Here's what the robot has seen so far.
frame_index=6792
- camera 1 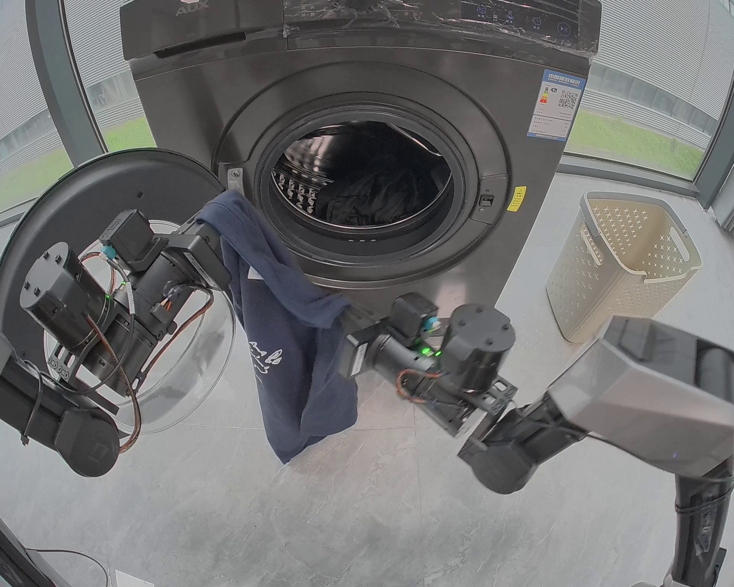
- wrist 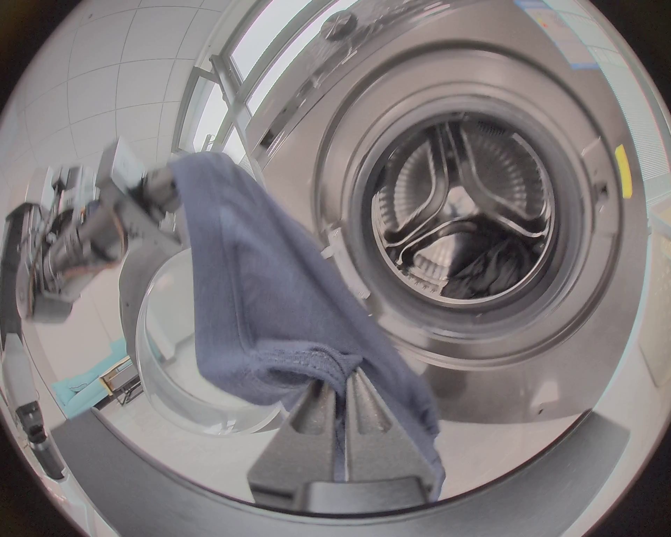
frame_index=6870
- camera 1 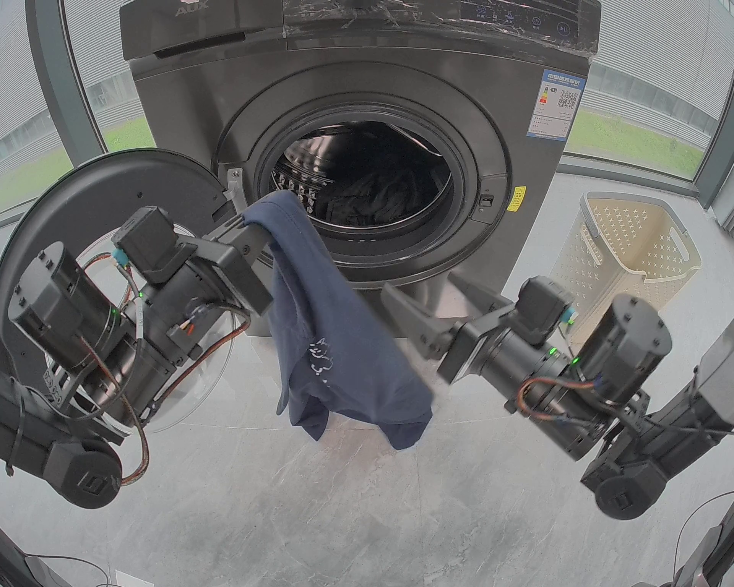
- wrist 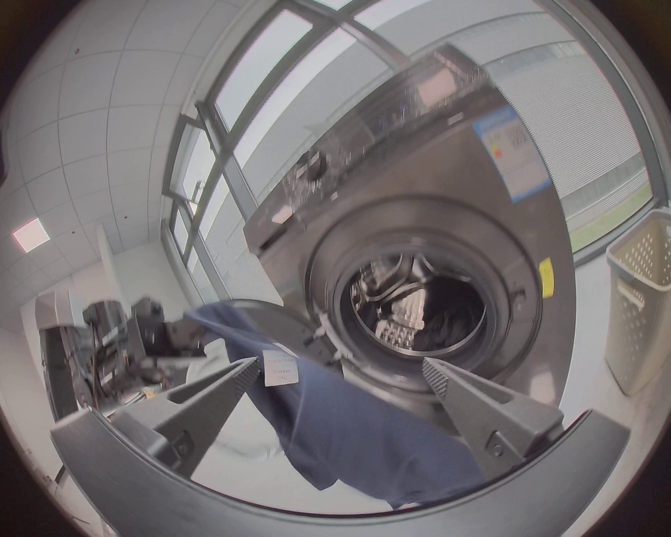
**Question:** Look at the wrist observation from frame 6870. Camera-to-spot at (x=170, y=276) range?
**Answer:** 280.7 centimeters

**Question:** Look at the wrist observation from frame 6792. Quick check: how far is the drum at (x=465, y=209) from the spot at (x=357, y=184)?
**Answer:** 32.9 centimeters

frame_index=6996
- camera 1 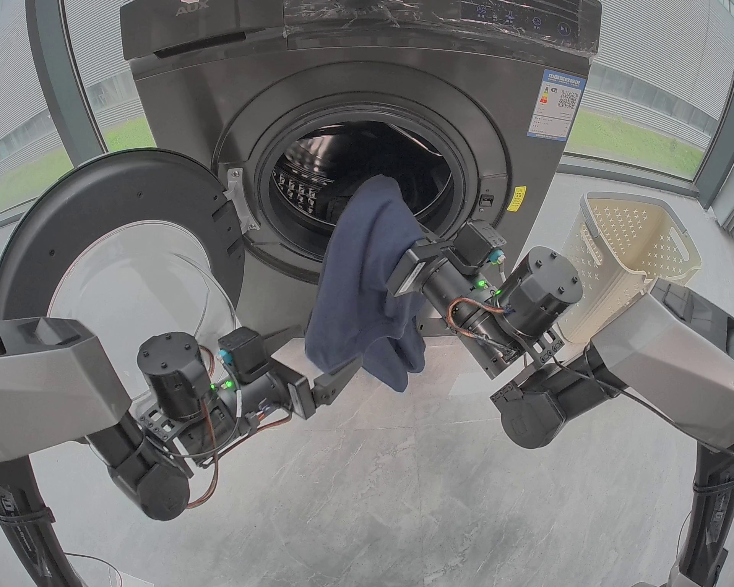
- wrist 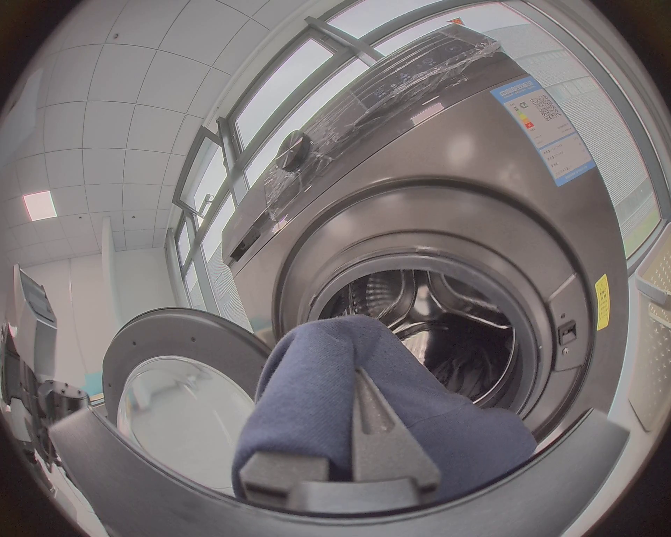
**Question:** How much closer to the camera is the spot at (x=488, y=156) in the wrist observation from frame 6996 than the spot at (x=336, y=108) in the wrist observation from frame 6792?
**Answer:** 9.0 centimeters

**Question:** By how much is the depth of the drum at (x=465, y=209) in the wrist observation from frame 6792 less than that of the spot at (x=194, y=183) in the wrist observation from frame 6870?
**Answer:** 147.5 centimeters

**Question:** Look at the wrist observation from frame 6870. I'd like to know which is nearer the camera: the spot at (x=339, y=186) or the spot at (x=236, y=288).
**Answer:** The spot at (x=339, y=186)

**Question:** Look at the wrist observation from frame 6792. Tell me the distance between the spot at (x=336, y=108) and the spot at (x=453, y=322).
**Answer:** 36.8 centimeters

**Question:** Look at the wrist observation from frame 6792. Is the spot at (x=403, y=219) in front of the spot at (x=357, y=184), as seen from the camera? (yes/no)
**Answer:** No

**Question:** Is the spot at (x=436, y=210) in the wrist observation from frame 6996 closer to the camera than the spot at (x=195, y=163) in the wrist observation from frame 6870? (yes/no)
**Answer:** Yes

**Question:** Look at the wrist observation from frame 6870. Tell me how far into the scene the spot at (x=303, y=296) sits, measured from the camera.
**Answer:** 43.1 centimeters

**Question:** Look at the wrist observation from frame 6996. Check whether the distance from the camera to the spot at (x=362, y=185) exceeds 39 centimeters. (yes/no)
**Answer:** No

